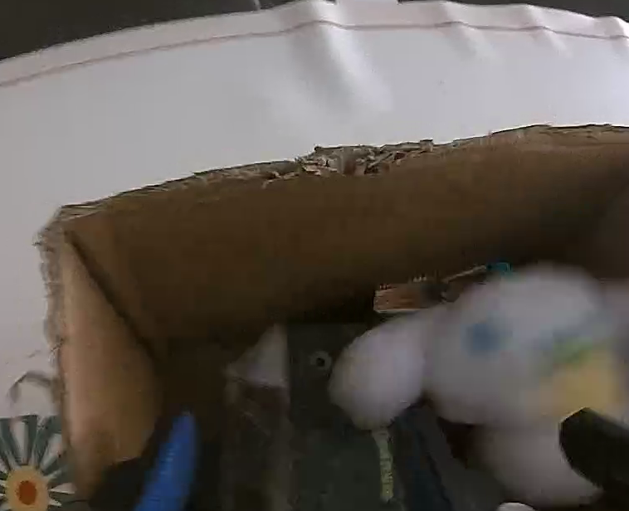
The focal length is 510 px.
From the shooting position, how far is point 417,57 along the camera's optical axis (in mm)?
386

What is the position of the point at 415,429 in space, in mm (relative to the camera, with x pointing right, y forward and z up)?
(22, 106, -38)

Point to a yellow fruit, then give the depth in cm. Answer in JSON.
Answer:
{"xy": [588, 382], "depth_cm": 16.7}

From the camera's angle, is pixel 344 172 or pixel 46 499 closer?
pixel 344 172

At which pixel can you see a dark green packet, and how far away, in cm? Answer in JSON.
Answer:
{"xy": [341, 455], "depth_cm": 18.1}

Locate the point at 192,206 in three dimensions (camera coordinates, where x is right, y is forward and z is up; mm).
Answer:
(-33, 134, 13)

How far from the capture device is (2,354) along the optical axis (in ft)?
0.816

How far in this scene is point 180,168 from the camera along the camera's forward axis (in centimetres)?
31.7

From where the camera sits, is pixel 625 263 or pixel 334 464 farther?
pixel 625 263

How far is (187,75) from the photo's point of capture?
35.4cm

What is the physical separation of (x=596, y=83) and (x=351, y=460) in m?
0.412

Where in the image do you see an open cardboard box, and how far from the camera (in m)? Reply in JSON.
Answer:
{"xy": [382, 233], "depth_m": 0.181}

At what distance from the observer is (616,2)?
0.498 metres

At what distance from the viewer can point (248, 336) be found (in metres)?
0.241

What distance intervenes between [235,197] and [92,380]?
62 millimetres

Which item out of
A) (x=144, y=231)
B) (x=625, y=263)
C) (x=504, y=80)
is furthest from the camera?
(x=504, y=80)

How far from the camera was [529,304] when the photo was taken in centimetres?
18.2

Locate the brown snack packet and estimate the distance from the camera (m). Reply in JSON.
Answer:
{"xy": [254, 472], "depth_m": 0.175}

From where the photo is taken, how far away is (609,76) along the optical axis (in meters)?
0.414

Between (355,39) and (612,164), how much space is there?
0.265 m

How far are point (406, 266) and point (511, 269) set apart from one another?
78 millimetres
